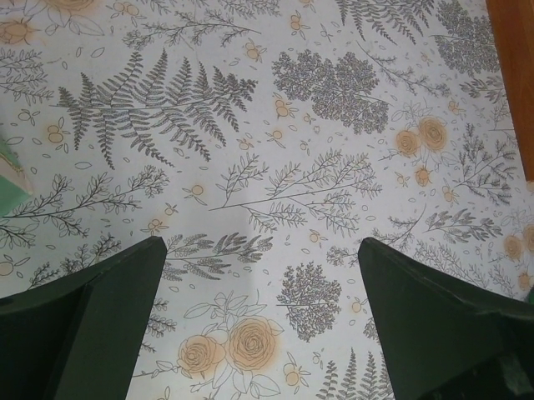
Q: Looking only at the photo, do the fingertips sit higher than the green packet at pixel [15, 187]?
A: No
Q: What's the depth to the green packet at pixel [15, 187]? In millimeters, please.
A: Approximately 195 millimetres
